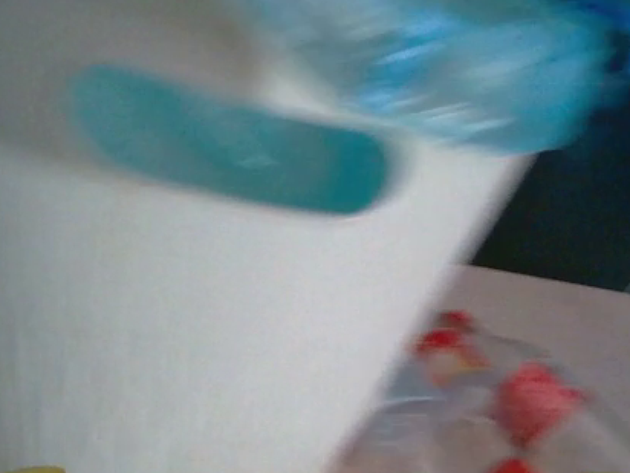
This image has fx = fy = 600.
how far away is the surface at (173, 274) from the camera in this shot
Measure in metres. 0.186 metres
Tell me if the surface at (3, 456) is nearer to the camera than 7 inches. no
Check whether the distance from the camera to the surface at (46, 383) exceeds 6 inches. yes
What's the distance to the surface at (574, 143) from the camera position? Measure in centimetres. 62.1 centimetres
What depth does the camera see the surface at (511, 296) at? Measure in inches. 25.9 inches
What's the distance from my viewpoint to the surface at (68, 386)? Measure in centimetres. 22.3 centimetres
